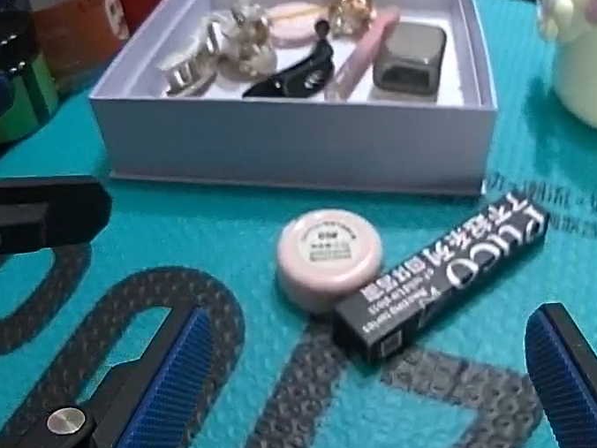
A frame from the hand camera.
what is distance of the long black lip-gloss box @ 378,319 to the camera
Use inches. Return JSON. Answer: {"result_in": 8.5}
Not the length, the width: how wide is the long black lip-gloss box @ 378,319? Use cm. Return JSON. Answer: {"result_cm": 2.9}
